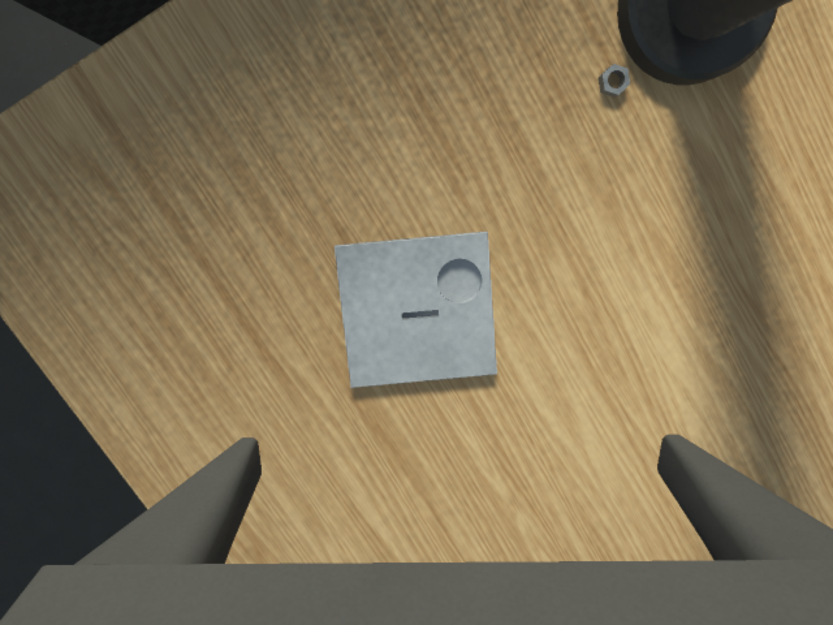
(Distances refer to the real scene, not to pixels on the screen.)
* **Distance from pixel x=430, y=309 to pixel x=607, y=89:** 0.175 metres
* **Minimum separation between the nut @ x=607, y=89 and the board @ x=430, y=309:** 0.112 metres
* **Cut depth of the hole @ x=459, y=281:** 0.007 metres
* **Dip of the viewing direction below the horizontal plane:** 79 degrees
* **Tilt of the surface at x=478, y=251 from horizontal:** 0 degrees
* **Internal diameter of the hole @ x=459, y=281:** 0.029 metres
